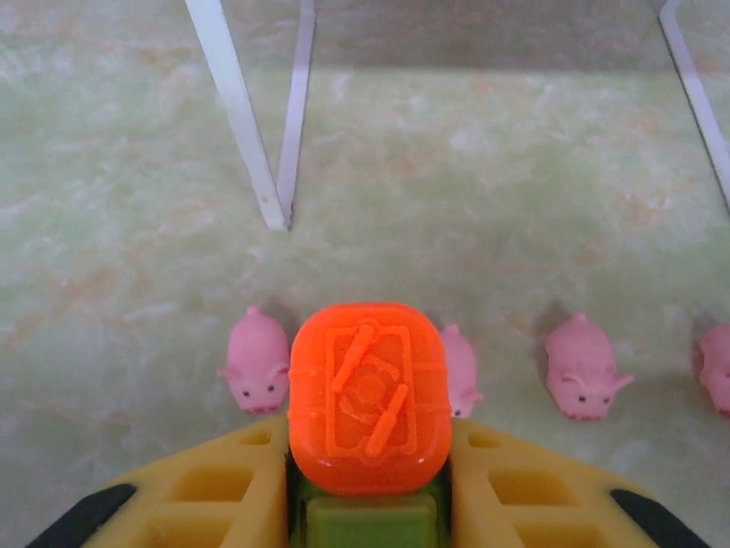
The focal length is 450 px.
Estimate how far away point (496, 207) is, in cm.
27.7
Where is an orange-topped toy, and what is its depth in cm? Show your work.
Position in the image: (368, 394)
Edge pixels: (370, 304), (370, 494)
Span in pixels = 494 − 304 = 190 px
Actual span ≈ 2.7 cm
Depth = focal length × actual span ÷ span in pixels = 450 × 2.7 ÷ 190 = 6.4 cm
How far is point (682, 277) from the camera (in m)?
0.256
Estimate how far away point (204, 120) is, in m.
0.308
